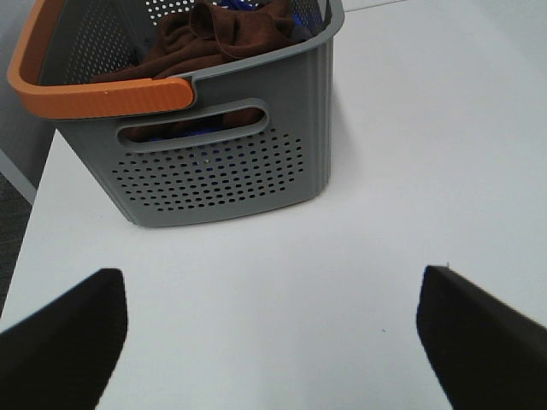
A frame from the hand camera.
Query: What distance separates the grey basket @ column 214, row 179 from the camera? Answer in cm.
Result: The grey basket @ column 214, row 179 lies at roughly 38.7 cm from the camera.
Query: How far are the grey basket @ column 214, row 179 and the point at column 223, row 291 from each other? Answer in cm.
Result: From the grey basket @ column 214, row 179 to the point at column 223, row 291 it is 10.6 cm.
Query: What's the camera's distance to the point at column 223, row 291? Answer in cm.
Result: Seen from the camera, the point at column 223, row 291 lies at a depth of 39.8 cm.
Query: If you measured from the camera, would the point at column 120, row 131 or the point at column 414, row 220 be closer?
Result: In the comparison between the point at column 120, row 131 and the point at column 414, row 220, the closer to the camera is the point at column 120, row 131.
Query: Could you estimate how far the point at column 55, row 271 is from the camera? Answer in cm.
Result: In this image, the depth of the point at column 55, row 271 is roughly 43.7 cm.
